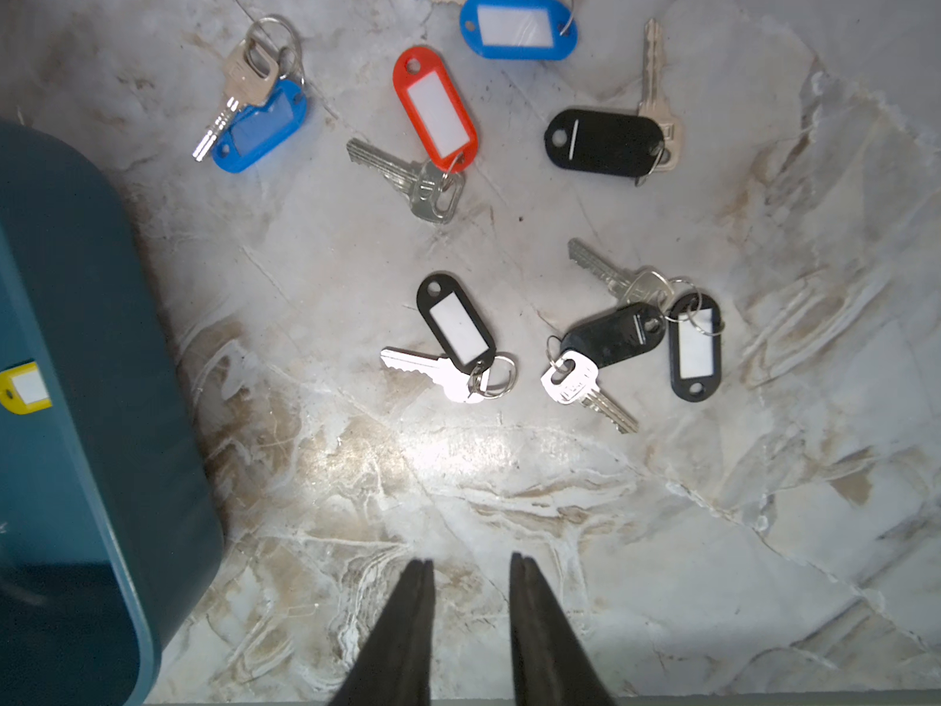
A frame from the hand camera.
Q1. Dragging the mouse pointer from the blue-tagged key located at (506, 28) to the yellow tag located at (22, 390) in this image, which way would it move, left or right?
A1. left

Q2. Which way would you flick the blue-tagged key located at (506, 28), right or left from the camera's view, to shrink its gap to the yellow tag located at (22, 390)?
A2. left

